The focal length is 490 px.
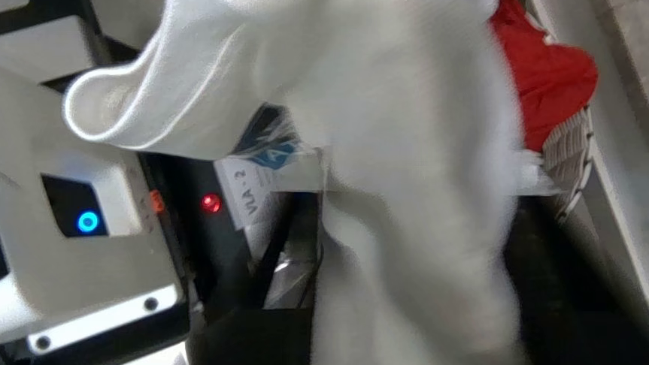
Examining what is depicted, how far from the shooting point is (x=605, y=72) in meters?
0.800

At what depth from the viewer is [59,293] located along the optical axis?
0.268m

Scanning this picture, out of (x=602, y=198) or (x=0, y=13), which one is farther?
(x=602, y=198)

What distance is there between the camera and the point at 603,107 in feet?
2.750

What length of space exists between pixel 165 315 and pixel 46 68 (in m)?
0.264

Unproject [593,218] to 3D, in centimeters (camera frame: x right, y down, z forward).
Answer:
(55.3, 7.5, 95.0)

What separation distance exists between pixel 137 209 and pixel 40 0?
0.246 meters

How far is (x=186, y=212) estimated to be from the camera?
2.269ft

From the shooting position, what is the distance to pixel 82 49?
0.490 meters

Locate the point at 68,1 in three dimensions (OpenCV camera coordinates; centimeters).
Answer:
(-25.3, -18.1, 50.3)

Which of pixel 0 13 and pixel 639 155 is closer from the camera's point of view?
pixel 0 13

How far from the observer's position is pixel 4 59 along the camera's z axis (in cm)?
49.2

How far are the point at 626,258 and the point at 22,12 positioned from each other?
3.308ft

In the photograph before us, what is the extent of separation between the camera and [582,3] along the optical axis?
2.636 ft

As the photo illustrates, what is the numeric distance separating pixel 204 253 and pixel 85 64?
0.299 metres

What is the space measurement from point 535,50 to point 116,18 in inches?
33.43

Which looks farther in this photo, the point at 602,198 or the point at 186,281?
the point at 602,198

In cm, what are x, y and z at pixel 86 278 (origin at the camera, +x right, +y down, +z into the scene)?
(-14.3, 5.8, 30.7)

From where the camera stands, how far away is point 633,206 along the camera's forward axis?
85.7 cm

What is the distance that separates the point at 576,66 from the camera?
1.931ft

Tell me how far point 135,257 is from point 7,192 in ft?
0.542
